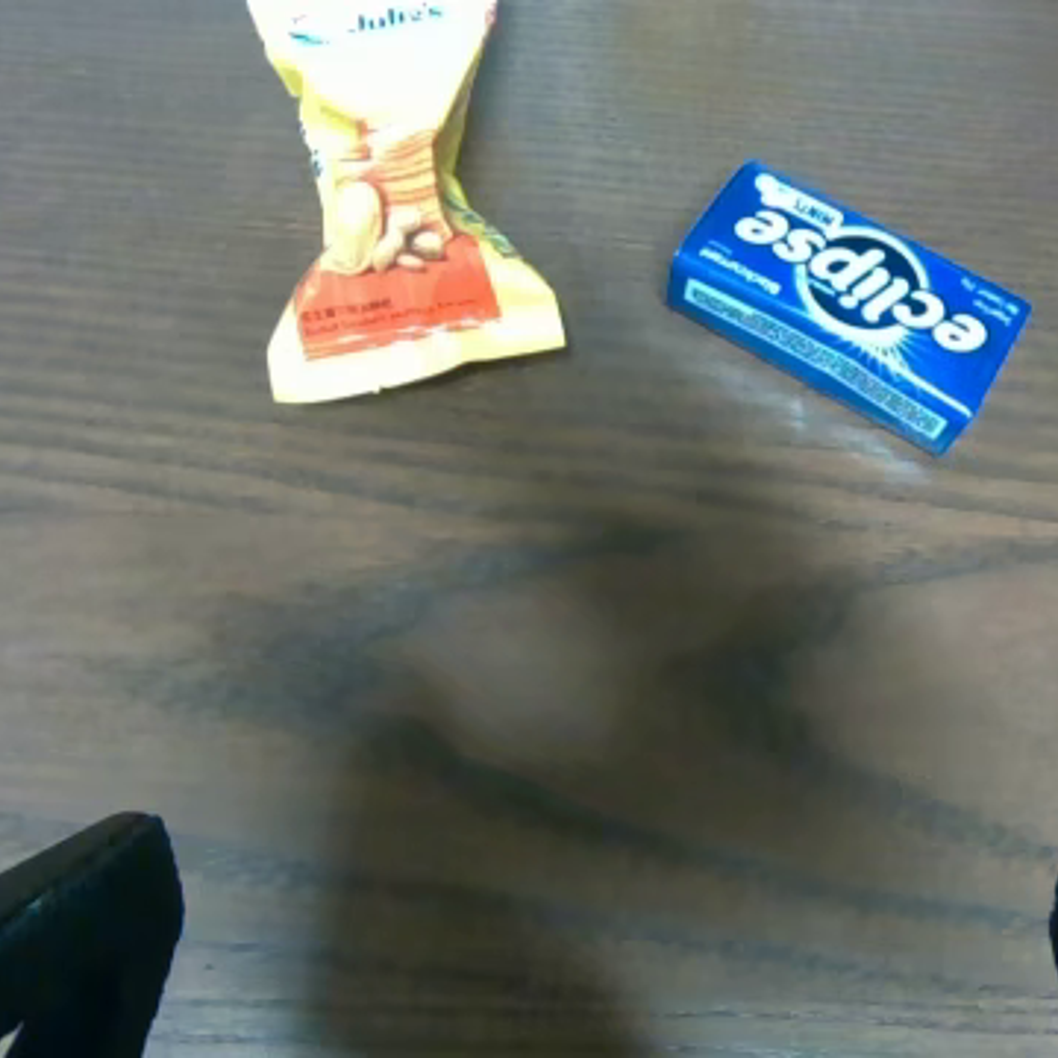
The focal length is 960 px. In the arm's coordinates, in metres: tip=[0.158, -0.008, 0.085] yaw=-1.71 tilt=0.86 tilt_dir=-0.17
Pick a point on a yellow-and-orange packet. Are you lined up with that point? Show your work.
Yellow-and-orange packet: pixel (398, 218)
Going straight down, the gripper lands at: (580, 903)
Offset right in the picture ≈ -0.045 m
Offset up in the picture ≈ 0.138 m
Picture right, in the arm's axes = (cos(yaw), sin(yaw)) = (cos(-1.71), sin(-1.71)) = (-0.139, -0.990)
Picture up, in the arm's axes = (-sin(yaw), cos(yaw)) = (0.990, -0.139)
Move = offset right * picture right + offset up * picture up = -0.045 * (-0.139, -0.990) + 0.138 * (0.990, -0.139) = (0.143, 0.025) m
New position = tip + move = (0.158, -0.008) + (0.143, 0.025) = (0.301, 0.017) m
Length of the move = sqrt(0.143^2 + 0.025^2) = 0.145 m
Lined up (within 0.02 m)? 0.145 >= 0.02, so no
